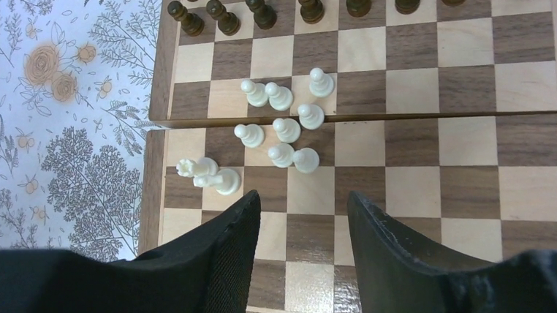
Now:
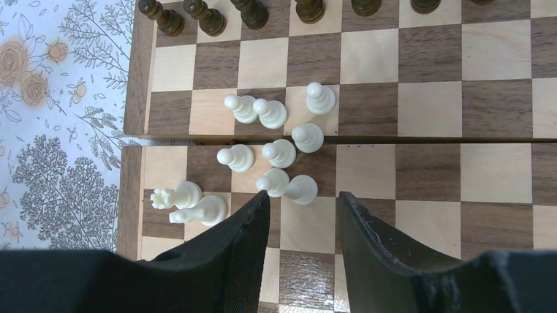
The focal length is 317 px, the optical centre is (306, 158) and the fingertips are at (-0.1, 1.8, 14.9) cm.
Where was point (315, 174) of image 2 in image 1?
[317, 147]
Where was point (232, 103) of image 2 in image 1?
[247, 86]
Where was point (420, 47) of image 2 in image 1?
[404, 41]
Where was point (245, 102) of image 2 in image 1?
[257, 87]
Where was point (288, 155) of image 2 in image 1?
[294, 131]
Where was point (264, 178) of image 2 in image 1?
[274, 148]
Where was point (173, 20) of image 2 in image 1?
[195, 22]
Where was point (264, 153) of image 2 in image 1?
[275, 126]
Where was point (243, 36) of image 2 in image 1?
[255, 34]
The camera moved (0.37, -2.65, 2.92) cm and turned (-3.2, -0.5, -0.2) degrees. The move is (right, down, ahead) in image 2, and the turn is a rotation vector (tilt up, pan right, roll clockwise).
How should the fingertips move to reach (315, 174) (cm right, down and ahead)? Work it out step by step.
Same point in image 1: (317, 147)
Lens distortion: small
Without the rotation = (317, 147) rotated by (3.2, 0.5, 0.2) degrees = (320, 129)
Shift in y = 129 − 174 = -45 px
Pixels from centre = 129 − 158 = -29 px
Depth = (focal length × move down − pixels from centre × move ahead) / shift = (317 × (-2.65) − (-29) × 2.92) / (-45) = (-840.05 − (-84.68)) / (-45) = -755.37 / (-45) = 16.8 cm
Right of the camera = (x − centre x) × depth / focal length = (315 − 306) × 16.8 / 317 = 0.5 cm
Down from the camera = (y − centre y) × depth / focal length = (174 − 158) × 16.8 / 317 = 0.8 cm
Offset = (right, down, depth) − fingertips = (0.5, 0.8, 16.8) − (-0.1, 1.8, 14.9) = (0.6, -1.0, 1.9) cm
Between the fingers? no
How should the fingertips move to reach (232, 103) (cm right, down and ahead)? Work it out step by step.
Same point in image 1: (247, 86)
Lens distortion: small
Without the rotation = (247, 86) rotated by (3.2, 0.5, 0.2) degrees = (249, 67)
Shift in y = 67 − 103 = -36 px
Pixels from centre = 67 − 158 = -91 px
Depth = (focal length × move down − pixels from centre × move ahead) / shift = (317 × (-2.65) − (-91) × 2.92) / (-36) = (-840.05 − (-265.72)) / (-36) = -574.33 / (-36) = 16.0 cm
Right of the camera = (x − centre x) × depth / focal length = (232 − 306) × 16.0 / 317 = -3.7 cm
Down from the camera = (y − centre y) × depth / focal length = (103 − 158) × 16.0 / 317 = -2.8 cm
Offset = (right, down, depth) − fingertips = (-3.7, -2.8, 16.0) − (-0.1, 1.8, 14.9) = (-3.6, -4.6, 1.1) cm
Between the fingers? no
